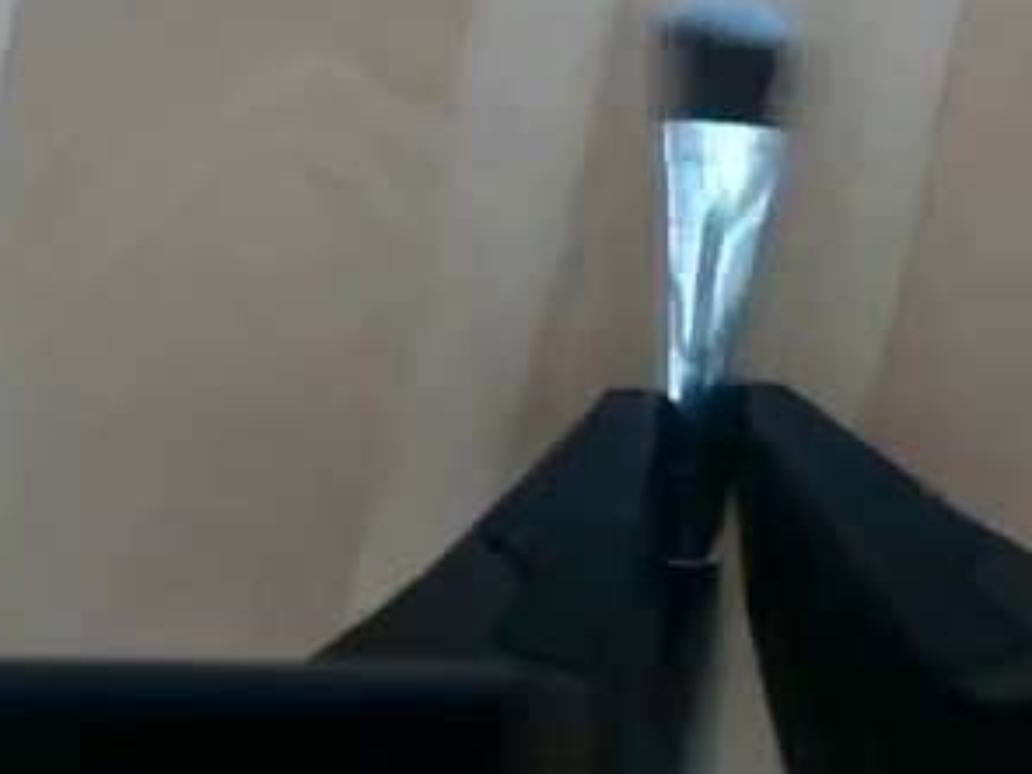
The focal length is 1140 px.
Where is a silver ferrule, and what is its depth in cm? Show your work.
Position in the image: (718, 155)
Edge pixels: (722, 124), (722, 379)
Apparent span = 379 - 124 = 255 px
Physical span: about 2.2 cm
Distance = focal length * physical span / apparent span = 1140 * 2.2 / 255 = 9.8 cm
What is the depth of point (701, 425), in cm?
9.6
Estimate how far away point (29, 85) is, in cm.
10.3
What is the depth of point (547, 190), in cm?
9.8
